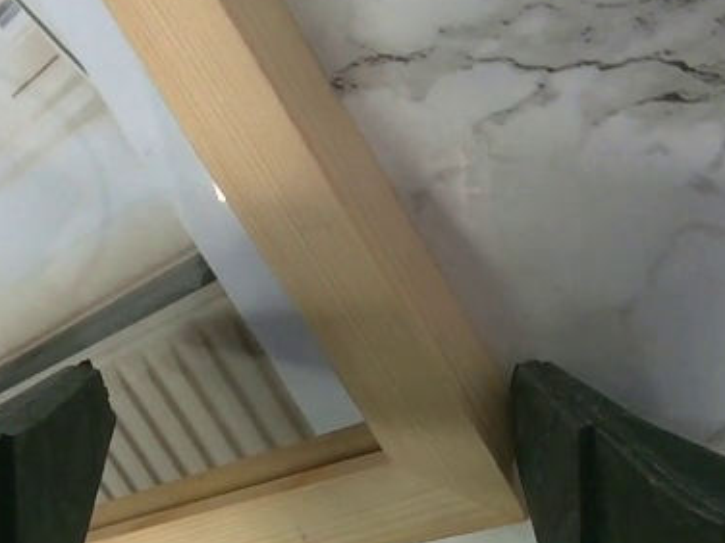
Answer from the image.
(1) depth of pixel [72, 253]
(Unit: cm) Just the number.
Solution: 17.9
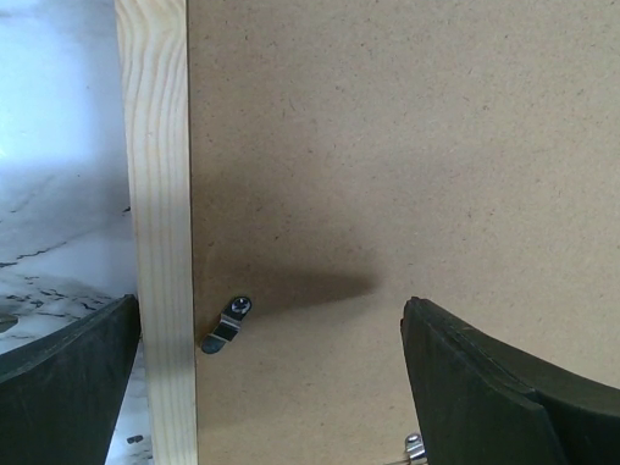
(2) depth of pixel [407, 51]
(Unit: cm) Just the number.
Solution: 13.9
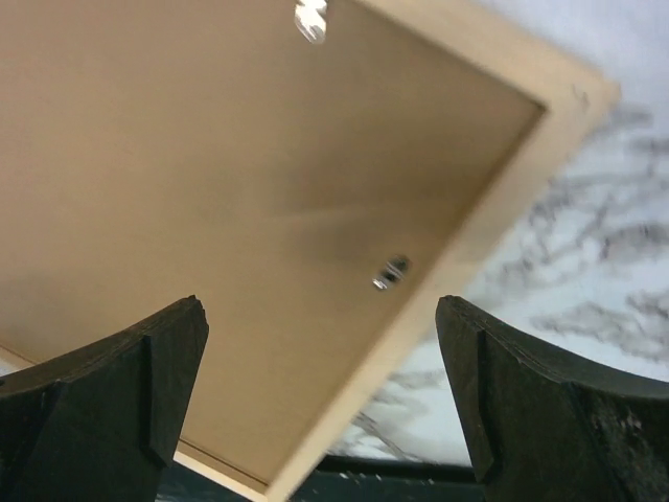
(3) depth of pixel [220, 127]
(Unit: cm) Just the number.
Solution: 18.8
